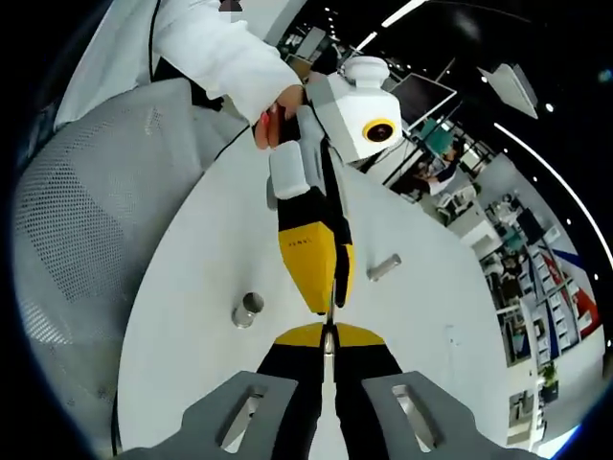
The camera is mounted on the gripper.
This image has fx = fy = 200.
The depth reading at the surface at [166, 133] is 19.0 cm.
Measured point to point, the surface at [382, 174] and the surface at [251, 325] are 218.2 cm apart.
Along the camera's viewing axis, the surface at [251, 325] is 20.4 cm out.
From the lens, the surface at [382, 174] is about 209.4 cm away.
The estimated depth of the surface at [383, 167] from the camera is 204.4 cm.
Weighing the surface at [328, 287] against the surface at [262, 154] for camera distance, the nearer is the surface at [328, 287].
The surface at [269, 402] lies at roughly 4.3 cm from the camera.
